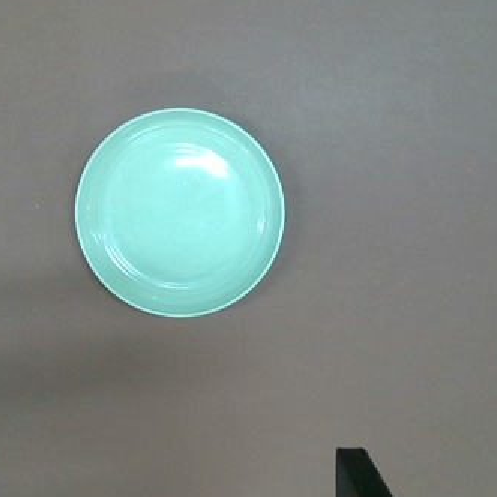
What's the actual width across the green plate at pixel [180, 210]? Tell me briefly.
0.201 m

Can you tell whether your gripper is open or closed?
I can't tell, because only a small dark part that may be the gripper shows at the bottom edge.

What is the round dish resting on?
The round dish is resting on a plain grayish-brown surface.

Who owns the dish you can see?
I can't tell who owns the dish from this photo.

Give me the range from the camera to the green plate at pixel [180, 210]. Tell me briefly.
0.568 m or so.

